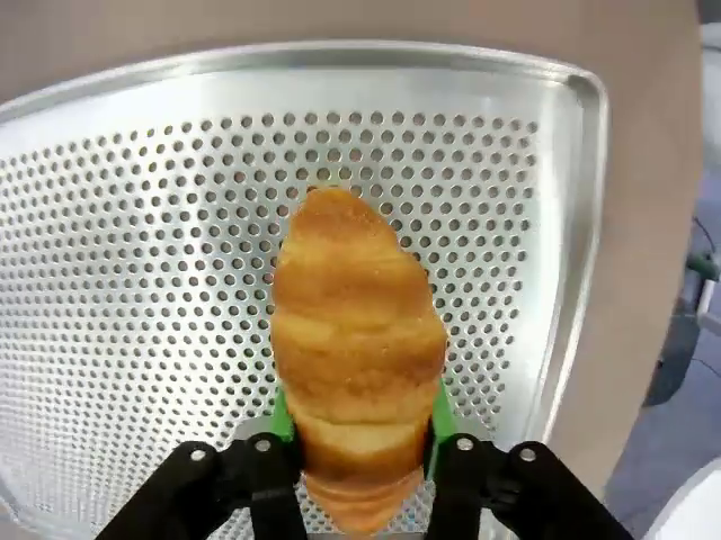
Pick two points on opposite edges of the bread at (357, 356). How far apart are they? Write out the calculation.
Physical span ≈ 4.9 cm
Edges: (280, 377), (445, 334)
Apparent span = sqrt((445 - 280)^2 + (377 - 334)^2) = 171 px
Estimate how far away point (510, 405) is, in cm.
20.0
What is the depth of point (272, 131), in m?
0.146
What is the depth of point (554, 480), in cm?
8.3
